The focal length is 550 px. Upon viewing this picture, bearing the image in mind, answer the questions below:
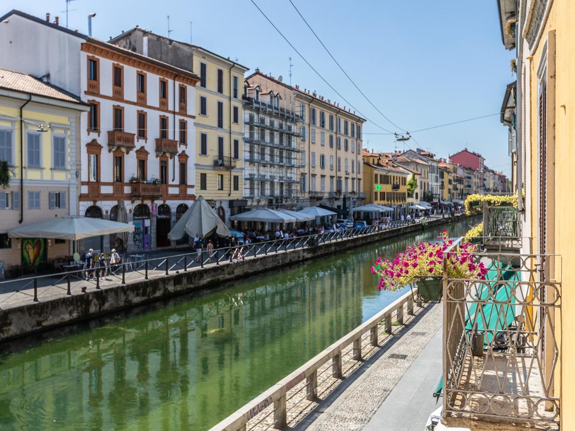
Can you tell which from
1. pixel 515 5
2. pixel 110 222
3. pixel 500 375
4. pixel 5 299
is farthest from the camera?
pixel 110 222

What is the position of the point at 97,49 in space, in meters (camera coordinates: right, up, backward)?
(-9.31, 8.15, -27.04)

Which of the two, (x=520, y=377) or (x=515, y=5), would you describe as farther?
(x=515, y=5)

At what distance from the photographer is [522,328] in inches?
286

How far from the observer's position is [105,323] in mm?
17750

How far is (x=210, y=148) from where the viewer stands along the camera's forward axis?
3646cm

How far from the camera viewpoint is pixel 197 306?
21257 millimetres

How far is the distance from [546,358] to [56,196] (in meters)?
23.5

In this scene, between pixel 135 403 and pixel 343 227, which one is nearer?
pixel 135 403

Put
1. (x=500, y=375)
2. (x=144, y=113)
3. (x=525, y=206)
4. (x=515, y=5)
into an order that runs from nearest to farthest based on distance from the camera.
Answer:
(x=500, y=375)
(x=525, y=206)
(x=515, y=5)
(x=144, y=113)

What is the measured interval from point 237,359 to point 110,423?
4.70m

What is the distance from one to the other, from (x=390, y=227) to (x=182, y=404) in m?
43.8

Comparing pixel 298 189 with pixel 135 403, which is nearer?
pixel 135 403

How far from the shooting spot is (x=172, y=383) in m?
12.6

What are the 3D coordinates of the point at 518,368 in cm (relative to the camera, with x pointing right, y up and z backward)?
(166, -110, -398)

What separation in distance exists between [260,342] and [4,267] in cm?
1146

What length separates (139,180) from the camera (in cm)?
2942

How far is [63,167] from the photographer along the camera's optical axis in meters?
24.6

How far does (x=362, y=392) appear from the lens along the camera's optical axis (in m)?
9.36

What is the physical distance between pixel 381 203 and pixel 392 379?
203 feet

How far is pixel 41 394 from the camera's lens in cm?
1199

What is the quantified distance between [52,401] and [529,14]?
11269 millimetres

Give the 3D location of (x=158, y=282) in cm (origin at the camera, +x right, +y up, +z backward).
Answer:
(-488, -255, -2091)
